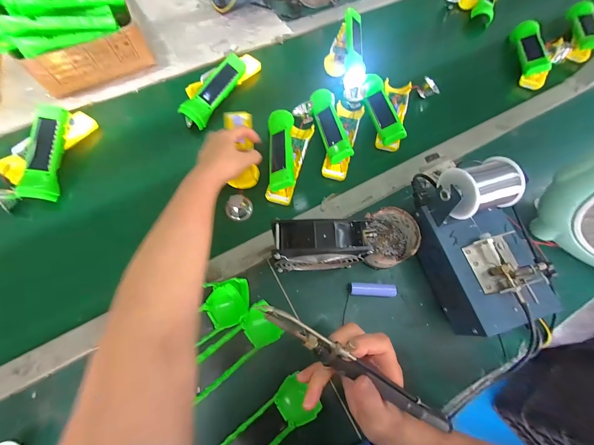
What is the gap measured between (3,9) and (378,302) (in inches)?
33.61

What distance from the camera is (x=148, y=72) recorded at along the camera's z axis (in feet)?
1.716

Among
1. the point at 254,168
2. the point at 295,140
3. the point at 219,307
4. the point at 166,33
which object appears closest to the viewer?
the point at 219,307

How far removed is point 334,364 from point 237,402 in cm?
27.4

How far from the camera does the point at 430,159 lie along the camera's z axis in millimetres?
467

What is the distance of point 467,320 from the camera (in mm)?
327

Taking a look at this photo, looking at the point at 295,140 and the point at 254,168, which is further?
the point at 295,140

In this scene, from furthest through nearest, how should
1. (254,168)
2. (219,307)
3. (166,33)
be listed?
(166,33) > (254,168) > (219,307)

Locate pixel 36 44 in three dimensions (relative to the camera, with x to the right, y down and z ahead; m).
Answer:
(-0.442, -0.301, 0.427)

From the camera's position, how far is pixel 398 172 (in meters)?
0.451

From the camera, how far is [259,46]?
56.9 centimetres

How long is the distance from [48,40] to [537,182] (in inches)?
41.60

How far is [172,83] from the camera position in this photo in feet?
2.489

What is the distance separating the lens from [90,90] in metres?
0.498

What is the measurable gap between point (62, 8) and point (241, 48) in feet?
1.025

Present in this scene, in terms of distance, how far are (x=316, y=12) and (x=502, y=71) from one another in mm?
466

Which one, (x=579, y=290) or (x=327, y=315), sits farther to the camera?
(x=579, y=290)

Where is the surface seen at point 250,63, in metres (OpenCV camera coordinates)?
(-0.098, -0.337, 0.532)

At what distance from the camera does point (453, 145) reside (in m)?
0.474

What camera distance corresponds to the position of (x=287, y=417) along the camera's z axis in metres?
0.314

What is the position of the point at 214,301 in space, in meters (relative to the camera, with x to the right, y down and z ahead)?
(-0.109, 0.105, 0.335)

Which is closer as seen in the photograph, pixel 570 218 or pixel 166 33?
pixel 570 218

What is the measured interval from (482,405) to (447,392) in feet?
3.105
